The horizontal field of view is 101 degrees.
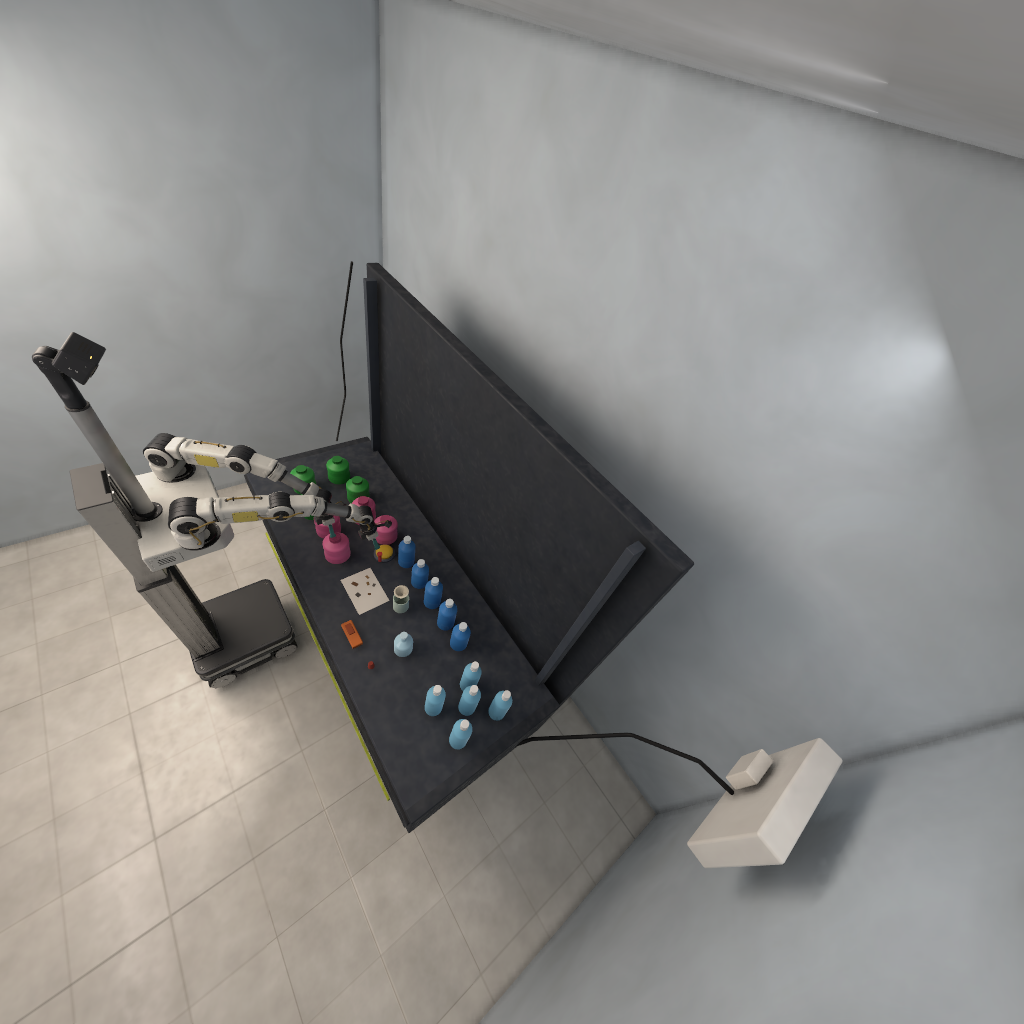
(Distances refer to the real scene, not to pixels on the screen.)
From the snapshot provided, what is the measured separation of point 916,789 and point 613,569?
0.861 m

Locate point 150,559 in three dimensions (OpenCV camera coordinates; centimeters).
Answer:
(-121.4, 16.0, 140.4)

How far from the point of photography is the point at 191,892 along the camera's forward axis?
5.633ft

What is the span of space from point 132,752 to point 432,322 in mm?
2405

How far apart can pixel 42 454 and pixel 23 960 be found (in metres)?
2.205

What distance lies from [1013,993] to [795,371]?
1.121 metres

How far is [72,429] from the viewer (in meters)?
2.252

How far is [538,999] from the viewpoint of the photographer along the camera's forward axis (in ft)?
4.796

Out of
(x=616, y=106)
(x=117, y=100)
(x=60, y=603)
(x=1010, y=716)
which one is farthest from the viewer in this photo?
(x=60, y=603)

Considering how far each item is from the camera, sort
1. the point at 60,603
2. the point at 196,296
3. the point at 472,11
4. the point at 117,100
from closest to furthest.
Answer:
the point at 472,11 < the point at 117,100 < the point at 196,296 < the point at 60,603

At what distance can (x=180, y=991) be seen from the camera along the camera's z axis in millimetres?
1550

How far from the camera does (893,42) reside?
0.280 meters

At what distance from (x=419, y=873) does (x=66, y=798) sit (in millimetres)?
1572

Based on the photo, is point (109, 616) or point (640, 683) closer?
point (640, 683)

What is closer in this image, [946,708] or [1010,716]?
[1010,716]

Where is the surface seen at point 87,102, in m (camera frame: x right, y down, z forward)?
(-1.598, -1.541, 1.573)

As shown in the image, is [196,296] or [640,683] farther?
[196,296]

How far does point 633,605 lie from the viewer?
4.012 ft

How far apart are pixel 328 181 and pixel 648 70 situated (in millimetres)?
1774

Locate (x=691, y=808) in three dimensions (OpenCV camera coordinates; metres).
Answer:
(0.838, 1.384, 1.951)

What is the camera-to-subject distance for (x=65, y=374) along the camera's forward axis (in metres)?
1.097

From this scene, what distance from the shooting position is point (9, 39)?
55.08 inches

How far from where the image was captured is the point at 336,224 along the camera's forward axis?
2318mm
